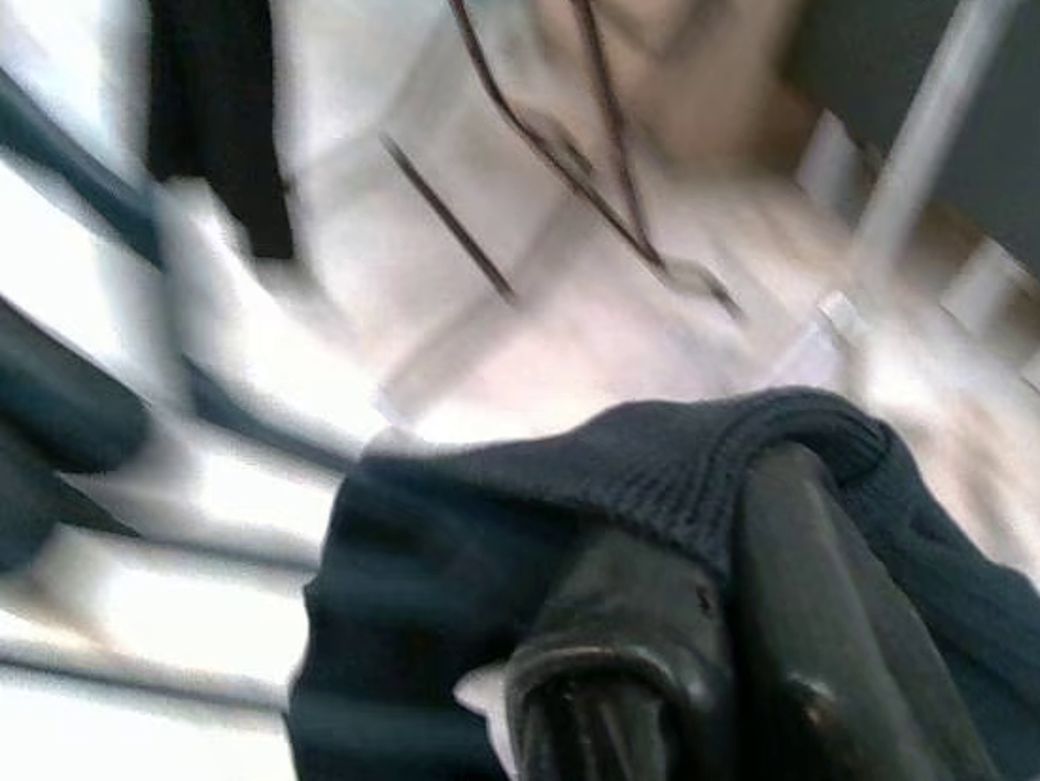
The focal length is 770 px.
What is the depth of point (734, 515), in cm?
6.9
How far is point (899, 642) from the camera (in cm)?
6.2
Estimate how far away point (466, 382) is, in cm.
109.8
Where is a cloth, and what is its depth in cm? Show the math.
Pixel: (216, 131)
Edge pixels: (148, 115), (273, 102)
Span in the image = sqrt((273 - 148)^2 + (115 - 102)^2) = 126 px
Actual span: about 9.9 cm
Distance = focal length * actual span / span in the image = 770 * 9.9 / 126 = 60.5 cm
